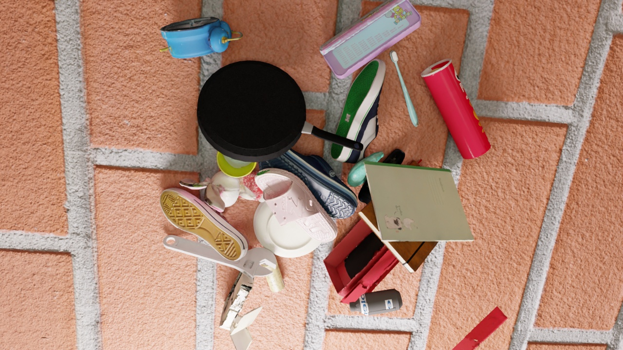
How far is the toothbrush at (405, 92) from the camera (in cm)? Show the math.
Edge pixels: (392, 50), (416, 126)
True size parallel to the image plane ≈ 17.8 cm
Size in pixels = √((416 - 392)² + (126 - 50)²) = 80 px
Focal length ≈ 450 px
Depth = focal length × true size / size in pixels = 450 × 17.8 / 80 = 100.1 cm
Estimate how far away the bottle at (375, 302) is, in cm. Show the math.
Edge pixels: (349, 307), (401, 298)
True size parallel to the image plane ≈ 11.3 cm
Size in pixels = √((401 - 349)² + (307 - 298)²) = 53 px
Depth = focal length × true size / size in pixels = 450 × 11.3 / 53 = 95.9 cm
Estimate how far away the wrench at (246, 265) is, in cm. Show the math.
Edge pixels: (164, 246), (276, 262)
True size parallel to the image plane ≈ 26.9 cm
Size in pixels = √((276 - 164)² + (262 - 246)²) = 113 px
Depth = focal length × true size / size in pixels = 450 × 26.9 / 113 = 107.1 cm
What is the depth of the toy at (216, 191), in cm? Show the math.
Edge pixels: (179, 181), (262, 201)
True size parallel to the image plane ≈ 18.6 cm
Size in pixels = √((262 - 179)² + (201 - 181)²) = 85 px
Depth = focal length × true size / size in pixels = 450 × 18.6 / 85 = 98.5 cm
